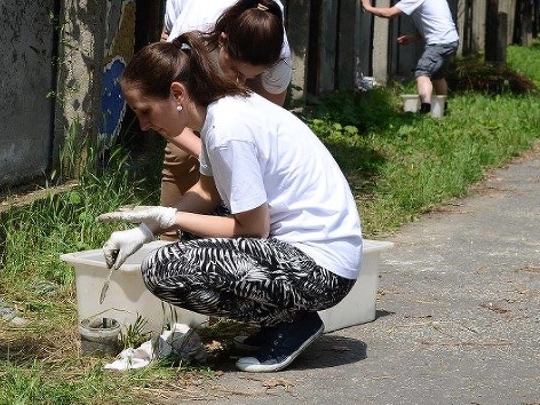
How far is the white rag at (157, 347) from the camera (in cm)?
446.9
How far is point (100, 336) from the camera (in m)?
4.500
